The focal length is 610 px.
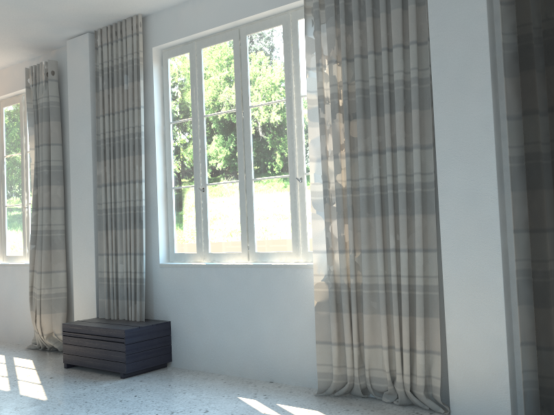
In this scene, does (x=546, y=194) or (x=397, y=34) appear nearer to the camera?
(x=546, y=194)

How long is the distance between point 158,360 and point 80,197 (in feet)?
6.15

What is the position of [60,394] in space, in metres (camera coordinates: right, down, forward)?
(-1.66, 1.43, 4.75)

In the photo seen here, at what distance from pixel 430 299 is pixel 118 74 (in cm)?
370

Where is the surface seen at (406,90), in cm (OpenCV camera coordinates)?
(86, -77, 399)

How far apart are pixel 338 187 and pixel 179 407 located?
186 cm

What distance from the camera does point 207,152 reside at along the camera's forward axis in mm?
5354

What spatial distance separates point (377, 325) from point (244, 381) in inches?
51.6

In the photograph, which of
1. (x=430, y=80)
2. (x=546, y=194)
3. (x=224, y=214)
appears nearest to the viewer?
(x=546, y=194)

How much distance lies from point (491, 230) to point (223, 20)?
2861 millimetres

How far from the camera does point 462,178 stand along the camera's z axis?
3.68 m

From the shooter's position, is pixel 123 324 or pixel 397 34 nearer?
pixel 397 34

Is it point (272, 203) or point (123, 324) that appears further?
point (123, 324)

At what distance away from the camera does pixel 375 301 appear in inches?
162

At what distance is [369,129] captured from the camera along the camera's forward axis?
165 inches

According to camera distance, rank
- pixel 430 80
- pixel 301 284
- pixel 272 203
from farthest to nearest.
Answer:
pixel 272 203
pixel 301 284
pixel 430 80

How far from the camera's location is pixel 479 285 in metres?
3.61

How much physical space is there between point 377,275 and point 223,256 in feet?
5.20

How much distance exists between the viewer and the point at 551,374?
3.35 meters

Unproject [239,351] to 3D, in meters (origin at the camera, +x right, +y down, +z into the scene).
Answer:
(-0.30, 1.17, 4.98)

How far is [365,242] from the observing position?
13.5 ft

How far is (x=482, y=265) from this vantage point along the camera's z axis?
360 centimetres

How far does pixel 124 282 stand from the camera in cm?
572
